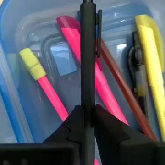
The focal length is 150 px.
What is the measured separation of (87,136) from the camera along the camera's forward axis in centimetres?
10.0

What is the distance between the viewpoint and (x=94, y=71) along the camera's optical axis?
0.098 meters

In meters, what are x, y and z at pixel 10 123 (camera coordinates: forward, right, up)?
(0.119, -0.060, -0.035)

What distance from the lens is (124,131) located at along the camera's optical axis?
68 mm

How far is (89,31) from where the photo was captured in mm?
93

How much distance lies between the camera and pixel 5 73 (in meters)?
0.112

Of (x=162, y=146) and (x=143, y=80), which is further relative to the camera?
(x=143, y=80)

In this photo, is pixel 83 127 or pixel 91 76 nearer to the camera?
pixel 83 127

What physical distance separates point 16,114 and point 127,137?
88 mm

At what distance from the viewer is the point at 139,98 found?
13.1cm

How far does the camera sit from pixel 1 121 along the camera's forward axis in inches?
4.57

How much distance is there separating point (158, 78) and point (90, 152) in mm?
81

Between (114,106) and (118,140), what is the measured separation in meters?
0.063

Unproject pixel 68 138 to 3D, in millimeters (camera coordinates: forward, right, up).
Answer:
(61, -6, -23)

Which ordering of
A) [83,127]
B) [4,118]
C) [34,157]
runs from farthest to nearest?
[4,118] > [83,127] > [34,157]

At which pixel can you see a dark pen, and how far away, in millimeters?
(87,64), 96 millimeters

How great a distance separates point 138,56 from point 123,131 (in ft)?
0.257

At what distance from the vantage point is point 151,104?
0.439ft
